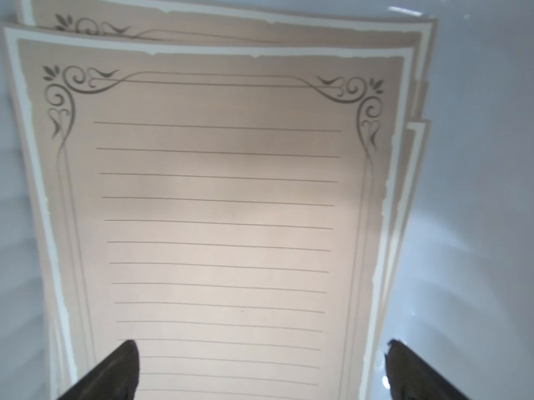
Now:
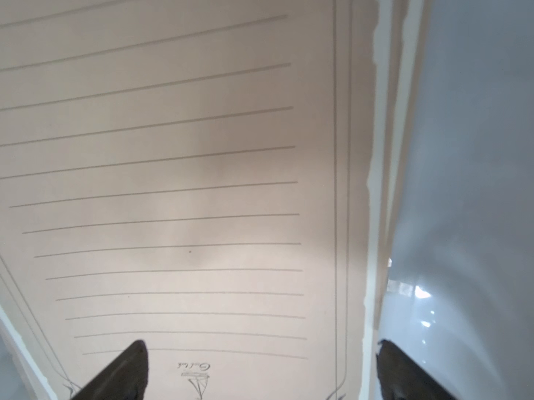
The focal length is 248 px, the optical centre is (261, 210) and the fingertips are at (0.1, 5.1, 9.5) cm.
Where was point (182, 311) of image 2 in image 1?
[223, 357]
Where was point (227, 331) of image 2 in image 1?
[255, 376]
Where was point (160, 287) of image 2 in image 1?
[211, 336]
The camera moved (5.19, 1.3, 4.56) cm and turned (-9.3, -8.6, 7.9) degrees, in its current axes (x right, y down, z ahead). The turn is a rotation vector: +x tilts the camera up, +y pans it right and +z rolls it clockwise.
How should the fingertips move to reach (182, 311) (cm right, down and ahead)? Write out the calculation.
Match in image 1: (223, 357)
Lens distortion: small
Without the rotation = (223, 357) rotated by (9.3, 8.6, -7.9) degrees = (278, 307)
Shift in x = 278 − 182 = 96 px
Pixels from centre = 278 − 261 = 17 px
Depth = (focal length × move right − pixels from centre × move ahead) / shift = (248 × 5.19 − 17 × 4.56) / 96 = (1287.12 − 77.52) / 96 = 1209.6 / 96 = 12.6 cm
Right of the camera ≈ -4.0 cm
Down from the camera ≈ 4.8 cm
Offset = (right, down, depth) − fingertips = (-4.0, 4.8, 12.6) − (0.1, 5.1, 9.5) = (-4.1, -0.3, 3.1) cm
If I closed now, would that point be between the fingertips? no
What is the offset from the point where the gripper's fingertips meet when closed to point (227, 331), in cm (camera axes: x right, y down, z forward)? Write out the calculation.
Match in image 1: (255, 376)
Lens distortion: small
Without the rotation = (255, 376) rotated by (9.3, 8.6, -7.9) degrees = (310, 322)
Shift in x = 310 − 227 = 83 px
Pixels from centre = 310 − 261 = 49 px
Depth = (focal length × move right − pixels from centre × move ahead) / shift = (248 × 5.19 − 49 × 4.56) / 83 = (1287.12 − 223.44) / 83 = 1063.68 / 83 = 12.8 cm
Right of the camera ≈ -1.7 cm
Down from the camera ≈ 5.9 cm
Offset = (right, down, depth) − fingertips = (-1.7, 5.9, 12.8) − (0.1, 5.1, 9.5) = (-1.8, 0.8, 3.3) cm
If I closed now, would that point be between the fingertips? no
